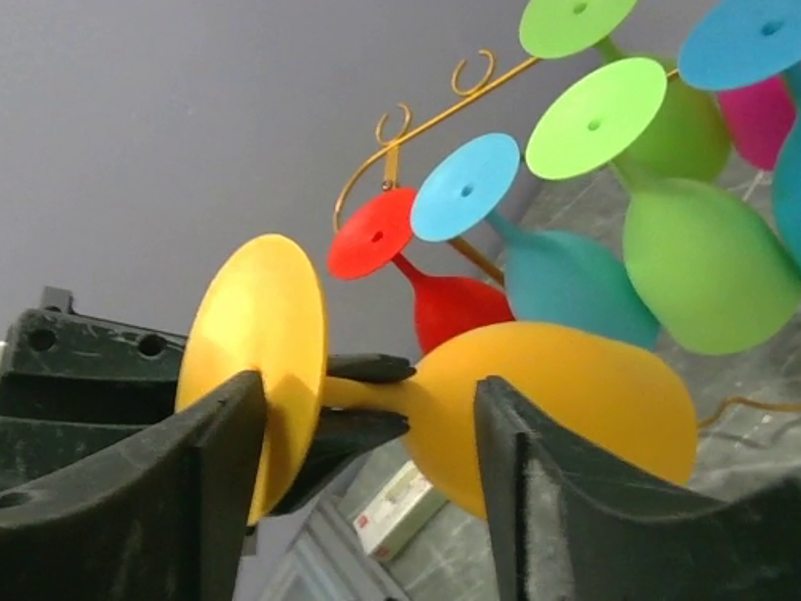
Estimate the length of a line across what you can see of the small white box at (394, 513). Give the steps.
True size: about 6.0 cm
Endpoints: (376, 496), (415, 533)
Size in the image = sqrt((415 - 376)^2 + (533 - 496)^2) = 54 px
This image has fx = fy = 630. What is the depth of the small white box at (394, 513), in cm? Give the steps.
Depth = focal length * true size / size in the image = 630 * 6.0 / 54 = 70.0 cm
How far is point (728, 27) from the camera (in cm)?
27.4
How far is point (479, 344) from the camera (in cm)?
20.3
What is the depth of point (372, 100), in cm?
72.2
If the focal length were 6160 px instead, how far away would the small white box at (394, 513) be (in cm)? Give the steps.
Depth = focal length * true size / size in the image = 6160 * 6.0 / 54 = 684.4 cm
